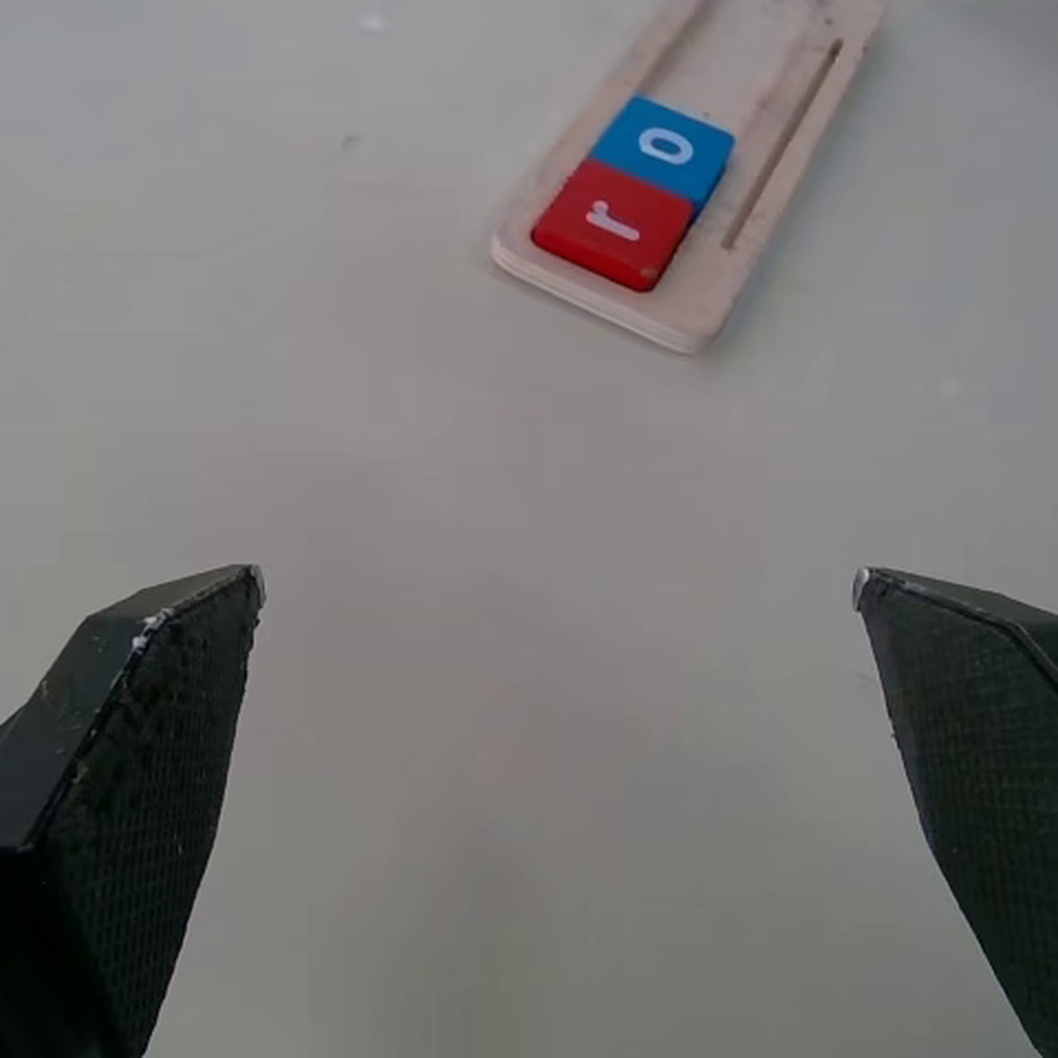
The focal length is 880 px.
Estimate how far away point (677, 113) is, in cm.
24.1
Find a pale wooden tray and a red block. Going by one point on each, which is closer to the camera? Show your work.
Pale wooden tray: pixel (763, 67), depth: about 26.4 cm
Red block: pixel (611, 221), depth: about 21.8 cm
Comparison: 21.8 < 26.4
Closer: red block
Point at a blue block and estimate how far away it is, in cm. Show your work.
Location: (666, 148)
Opposite edges: (612, 122), (721, 175)
Span in the image = sqrt((721 - 612)^2 + (175 - 122)^2) = 121 px
Physical span: about 3.3 cm
Distance = focal length * physical span / span in the image = 880 * 3.3 / 121 = 24.0 cm
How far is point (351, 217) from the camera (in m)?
0.220
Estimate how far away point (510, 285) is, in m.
0.214
